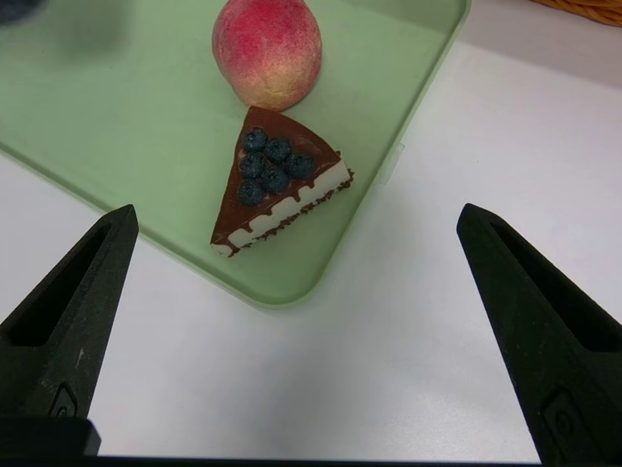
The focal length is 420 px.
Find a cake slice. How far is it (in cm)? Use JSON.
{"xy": [289, 170], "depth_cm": 24.2}
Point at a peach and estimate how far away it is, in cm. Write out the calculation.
Position in the image: (266, 43)
Edge pixels: (214, 55), (321, 55)
Size in the image = 321 − 214 = 107 px
True size ≈ 6.8 cm
Depth = focal length × true size ÷ size in the image = 420 × 6.8 ÷ 107 = 26.7 cm
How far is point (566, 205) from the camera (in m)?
0.252
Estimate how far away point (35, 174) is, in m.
0.337
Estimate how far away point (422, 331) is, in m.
0.254
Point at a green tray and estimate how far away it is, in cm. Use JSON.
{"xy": [88, 89], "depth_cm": 34.8}
